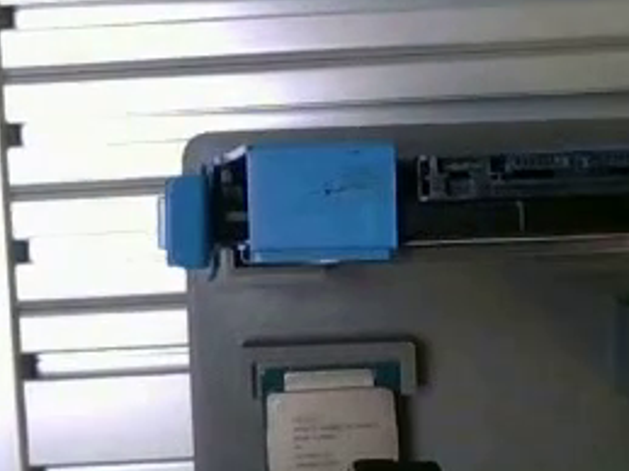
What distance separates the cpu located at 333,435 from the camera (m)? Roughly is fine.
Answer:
The depth is 0.31 m.
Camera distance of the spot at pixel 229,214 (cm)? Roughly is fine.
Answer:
17 cm.
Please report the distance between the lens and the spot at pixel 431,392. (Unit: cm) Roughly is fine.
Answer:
It's 32 cm away.
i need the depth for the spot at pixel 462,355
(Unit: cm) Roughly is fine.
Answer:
Approximately 32 cm.
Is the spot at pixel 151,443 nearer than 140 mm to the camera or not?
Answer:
No
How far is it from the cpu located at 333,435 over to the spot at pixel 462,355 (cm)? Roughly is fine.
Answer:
About 5 cm, straight-line.
